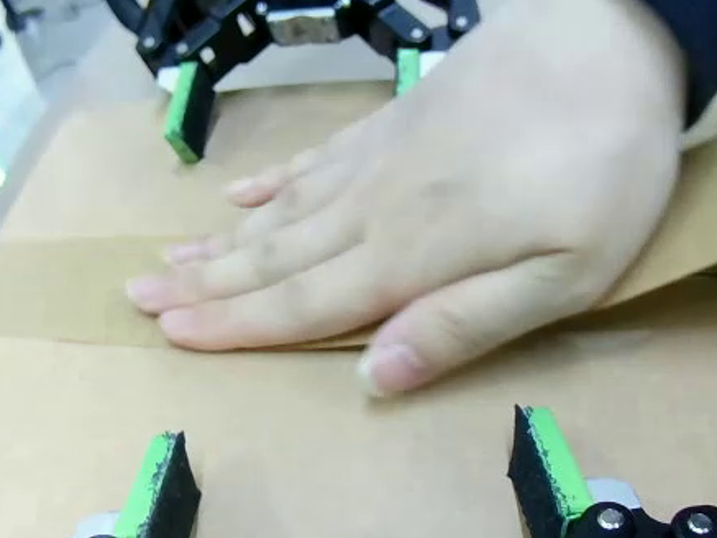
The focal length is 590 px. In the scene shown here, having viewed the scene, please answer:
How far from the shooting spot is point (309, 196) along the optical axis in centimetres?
17.9

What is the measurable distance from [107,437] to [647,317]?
16.9 cm

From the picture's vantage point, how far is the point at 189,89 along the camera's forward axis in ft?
0.761

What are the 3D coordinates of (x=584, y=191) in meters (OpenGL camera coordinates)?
(0.055, 0.019, -0.137)

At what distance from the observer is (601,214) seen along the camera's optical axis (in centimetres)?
13.9

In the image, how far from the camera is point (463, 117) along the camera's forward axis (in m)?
0.151

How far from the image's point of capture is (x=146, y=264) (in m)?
0.203

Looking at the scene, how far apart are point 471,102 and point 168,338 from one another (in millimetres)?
114

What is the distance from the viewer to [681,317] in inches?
6.83

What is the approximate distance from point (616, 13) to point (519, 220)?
0.062 m

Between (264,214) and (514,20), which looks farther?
(264,214)

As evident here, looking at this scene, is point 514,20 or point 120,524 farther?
point 514,20

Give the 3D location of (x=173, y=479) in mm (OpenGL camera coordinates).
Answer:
(-41, -47, -123)

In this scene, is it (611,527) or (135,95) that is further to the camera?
(135,95)

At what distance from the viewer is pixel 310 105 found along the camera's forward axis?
260mm

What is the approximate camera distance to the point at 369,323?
170 millimetres

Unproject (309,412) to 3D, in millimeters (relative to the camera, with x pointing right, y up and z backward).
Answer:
(-13, -40, -161)

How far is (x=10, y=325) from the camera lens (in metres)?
0.188

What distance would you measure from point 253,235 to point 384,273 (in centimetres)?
5.5

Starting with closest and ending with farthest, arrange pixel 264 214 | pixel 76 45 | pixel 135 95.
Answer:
pixel 264 214 < pixel 135 95 < pixel 76 45

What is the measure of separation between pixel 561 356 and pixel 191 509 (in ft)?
0.364

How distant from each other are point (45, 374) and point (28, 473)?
3.5 cm

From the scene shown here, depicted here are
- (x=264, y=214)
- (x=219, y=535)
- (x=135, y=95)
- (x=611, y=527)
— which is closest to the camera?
(x=611, y=527)
